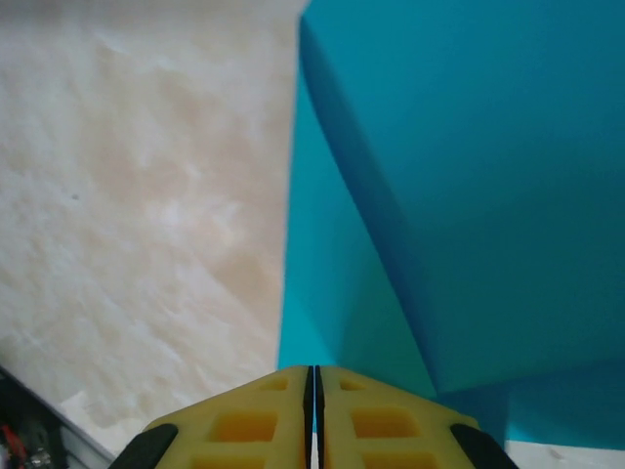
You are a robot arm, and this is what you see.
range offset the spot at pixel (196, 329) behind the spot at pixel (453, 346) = 6 cm
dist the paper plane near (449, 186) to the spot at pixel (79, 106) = 16 cm
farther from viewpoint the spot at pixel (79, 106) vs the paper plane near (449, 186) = the spot at pixel (79, 106)
